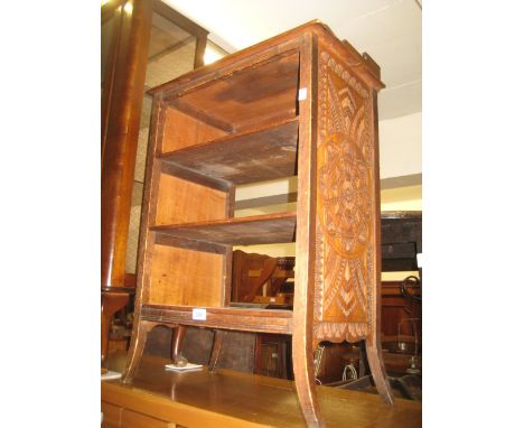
- From this vantage point, how far off is the bookcase lower shelf at x=222, y=318? Use metres. Digits only.
= 1.64
- How far should the jaws open to grab the curved foot at x=379, y=373? Use metres. Digits only.
= 0.03
- Could you estimate how far the curved foot at x=379, y=373 is from the camera? Use metres. Digits only.
= 1.68
- Please give distance of the curved foot at x=379, y=373 from the bookcase lower shelf at x=222, y=318. Use metres. Digits only.
= 0.44
